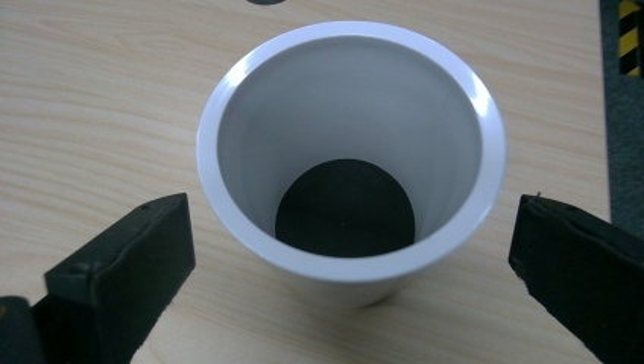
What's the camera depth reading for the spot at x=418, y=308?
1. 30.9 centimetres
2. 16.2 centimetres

2. 16.2 centimetres

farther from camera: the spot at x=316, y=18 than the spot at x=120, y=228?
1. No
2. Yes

2. Yes

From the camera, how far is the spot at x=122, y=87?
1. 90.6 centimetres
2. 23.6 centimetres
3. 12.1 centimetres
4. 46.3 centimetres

2. 23.6 centimetres

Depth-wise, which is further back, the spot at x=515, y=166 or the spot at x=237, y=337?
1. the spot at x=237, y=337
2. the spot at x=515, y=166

2. the spot at x=515, y=166

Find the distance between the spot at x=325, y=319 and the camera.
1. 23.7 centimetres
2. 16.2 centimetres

2. 16.2 centimetres

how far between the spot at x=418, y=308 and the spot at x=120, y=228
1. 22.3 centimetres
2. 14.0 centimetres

2. 14.0 centimetres

